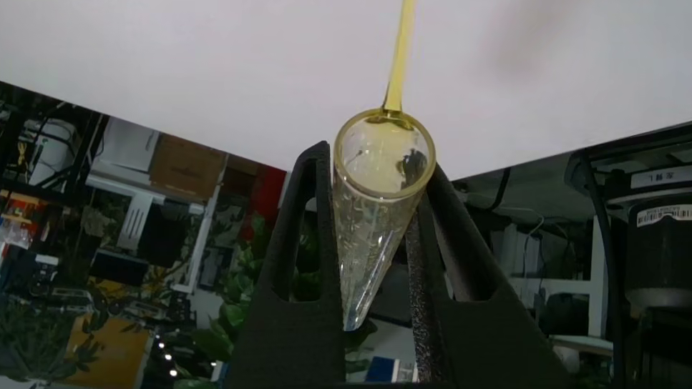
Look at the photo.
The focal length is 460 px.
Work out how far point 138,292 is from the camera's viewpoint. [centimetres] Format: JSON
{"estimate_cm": 271.2}
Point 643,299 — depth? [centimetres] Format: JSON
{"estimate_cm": 30.0}
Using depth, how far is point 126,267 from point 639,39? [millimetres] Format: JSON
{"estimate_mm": 2896}
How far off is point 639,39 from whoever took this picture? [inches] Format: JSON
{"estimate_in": 7.4}
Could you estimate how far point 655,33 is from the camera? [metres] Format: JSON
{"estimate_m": 0.184}
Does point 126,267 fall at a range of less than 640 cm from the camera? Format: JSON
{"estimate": true}
